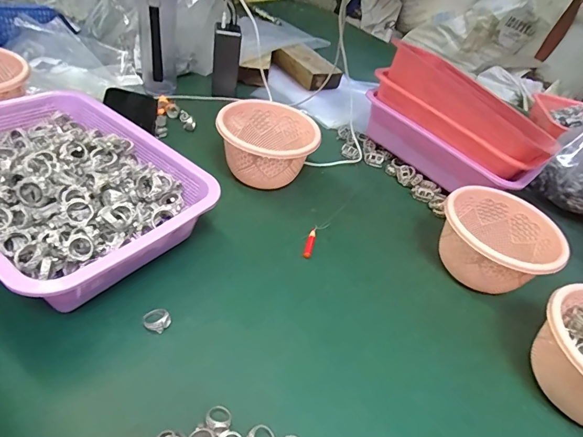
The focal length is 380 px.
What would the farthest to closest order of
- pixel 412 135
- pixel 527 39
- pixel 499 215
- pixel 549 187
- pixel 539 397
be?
pixel 527 39
pixel 549 187
pixel 412 135
pixel 499 215
pixel 539 397

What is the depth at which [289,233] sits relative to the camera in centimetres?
51.6

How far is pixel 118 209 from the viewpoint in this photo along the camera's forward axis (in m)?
0.394

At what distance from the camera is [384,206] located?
2.037ft

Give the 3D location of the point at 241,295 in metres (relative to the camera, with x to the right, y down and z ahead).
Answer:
(-0.057, 0.087, 0.430)

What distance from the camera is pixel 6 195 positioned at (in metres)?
0.392

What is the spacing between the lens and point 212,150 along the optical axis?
0.641m

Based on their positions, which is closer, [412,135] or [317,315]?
[317,315]

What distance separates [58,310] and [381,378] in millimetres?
327

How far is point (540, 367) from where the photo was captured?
409 millimetres

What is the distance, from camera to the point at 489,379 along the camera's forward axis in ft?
1.357

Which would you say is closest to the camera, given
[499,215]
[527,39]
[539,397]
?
[539,397]

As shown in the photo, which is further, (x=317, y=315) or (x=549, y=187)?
(x=549, y=187)

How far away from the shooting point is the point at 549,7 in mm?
1793

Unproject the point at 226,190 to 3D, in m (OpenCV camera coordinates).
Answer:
(-0.097, -0.041, 0.568)

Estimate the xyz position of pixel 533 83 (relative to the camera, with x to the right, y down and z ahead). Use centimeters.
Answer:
(110.1, -61.4, 173.3)

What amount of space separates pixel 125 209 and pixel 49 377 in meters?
0.168

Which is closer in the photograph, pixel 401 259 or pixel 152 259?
pixel 152 259

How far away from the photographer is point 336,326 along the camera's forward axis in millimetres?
435

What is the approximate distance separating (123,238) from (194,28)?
1.931 ft

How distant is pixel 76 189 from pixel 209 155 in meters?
0.265

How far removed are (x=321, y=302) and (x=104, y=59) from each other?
662 mm

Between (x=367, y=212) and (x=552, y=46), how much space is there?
1.813 m
